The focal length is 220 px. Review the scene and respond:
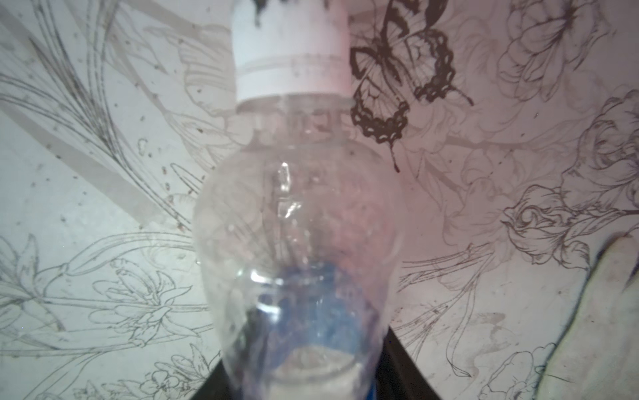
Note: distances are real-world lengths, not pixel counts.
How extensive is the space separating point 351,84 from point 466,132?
2.47 inches

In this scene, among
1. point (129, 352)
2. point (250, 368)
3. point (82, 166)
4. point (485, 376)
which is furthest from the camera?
point (485, 376)

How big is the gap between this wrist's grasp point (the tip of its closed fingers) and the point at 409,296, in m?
0.07

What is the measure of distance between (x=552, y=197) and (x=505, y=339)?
0.10m

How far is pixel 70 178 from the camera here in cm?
9.0

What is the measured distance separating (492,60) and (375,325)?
12.3cm

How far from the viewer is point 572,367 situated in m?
0.17

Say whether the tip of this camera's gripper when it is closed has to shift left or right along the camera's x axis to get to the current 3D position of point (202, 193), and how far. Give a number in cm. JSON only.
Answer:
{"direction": "left", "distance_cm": 4.9}

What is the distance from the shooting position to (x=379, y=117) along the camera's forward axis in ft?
0.34

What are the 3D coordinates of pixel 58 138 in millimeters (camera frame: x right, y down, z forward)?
(-98, -20, 86)

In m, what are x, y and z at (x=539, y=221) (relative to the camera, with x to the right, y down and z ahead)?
(0.134, 0.014, 0.133)

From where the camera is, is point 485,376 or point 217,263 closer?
point 217,263

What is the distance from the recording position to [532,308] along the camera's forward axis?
151 mm

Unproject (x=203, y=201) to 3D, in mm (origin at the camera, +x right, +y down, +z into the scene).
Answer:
(-49, 2, 99)

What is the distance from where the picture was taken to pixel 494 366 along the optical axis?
161mm

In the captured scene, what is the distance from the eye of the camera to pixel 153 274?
0.346 ft

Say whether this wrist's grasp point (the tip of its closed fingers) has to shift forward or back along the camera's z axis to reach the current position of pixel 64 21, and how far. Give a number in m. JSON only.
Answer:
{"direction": "back", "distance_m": 0.018}

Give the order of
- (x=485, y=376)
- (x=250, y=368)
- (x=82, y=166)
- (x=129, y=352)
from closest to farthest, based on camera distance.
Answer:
(x=250, y=368) < (x=82, y=166) < (x=129, y=352) < (x=485, y=376)

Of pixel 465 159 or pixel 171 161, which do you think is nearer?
pixel 171 161

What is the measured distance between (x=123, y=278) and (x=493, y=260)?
7.80 inches

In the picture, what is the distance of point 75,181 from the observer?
91 millimetres

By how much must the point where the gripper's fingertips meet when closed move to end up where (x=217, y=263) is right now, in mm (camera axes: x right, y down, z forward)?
(-45, -21, 10)

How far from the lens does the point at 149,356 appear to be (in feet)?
0.38

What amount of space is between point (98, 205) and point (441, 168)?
0.16 metres

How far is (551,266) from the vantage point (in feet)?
0.47

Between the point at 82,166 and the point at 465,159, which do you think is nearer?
the point at 82,166

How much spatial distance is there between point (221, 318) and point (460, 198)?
0.452ft
